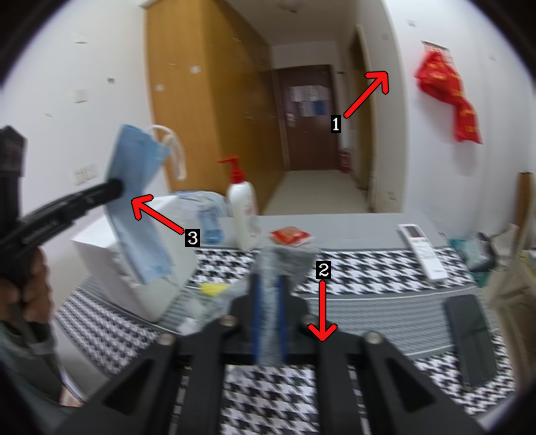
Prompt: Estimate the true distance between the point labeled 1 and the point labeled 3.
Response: 170.8 cm

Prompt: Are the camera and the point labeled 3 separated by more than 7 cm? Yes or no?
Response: Yes

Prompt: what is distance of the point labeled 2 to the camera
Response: 6.2 cm

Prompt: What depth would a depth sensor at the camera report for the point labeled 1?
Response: 101.3 cm

